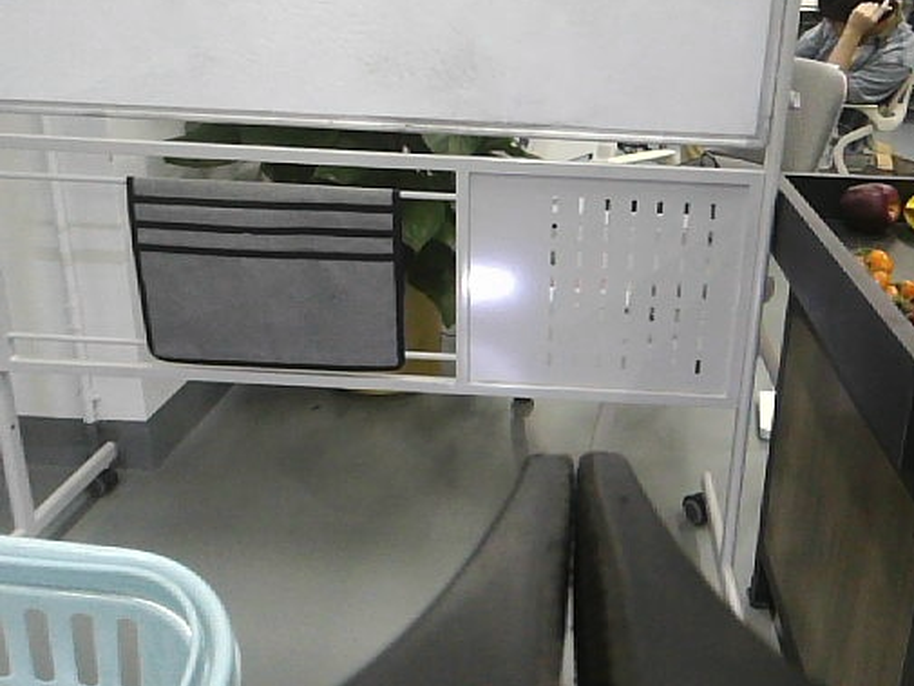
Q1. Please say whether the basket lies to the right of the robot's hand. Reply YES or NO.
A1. NO.

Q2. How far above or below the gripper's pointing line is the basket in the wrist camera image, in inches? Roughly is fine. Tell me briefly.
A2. 7 in down relative to the gripper axis.

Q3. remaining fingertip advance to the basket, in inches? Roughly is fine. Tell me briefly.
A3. That'd be 7 in.

